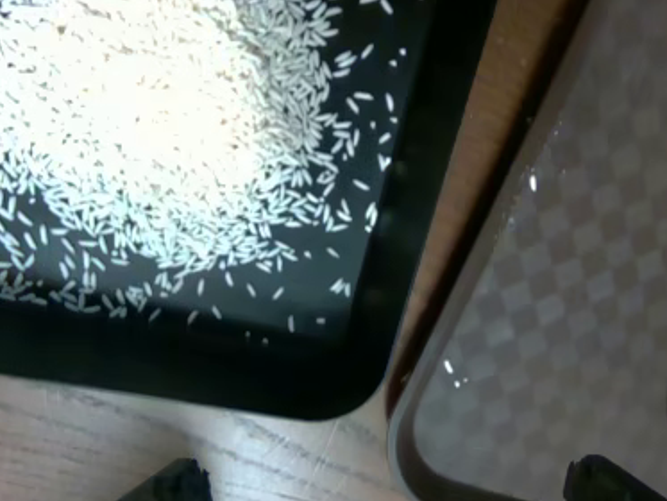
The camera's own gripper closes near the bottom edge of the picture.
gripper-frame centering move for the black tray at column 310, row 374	left by 29 millimetres, then down by 64 millimetres
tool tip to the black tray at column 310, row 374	142 millimetres
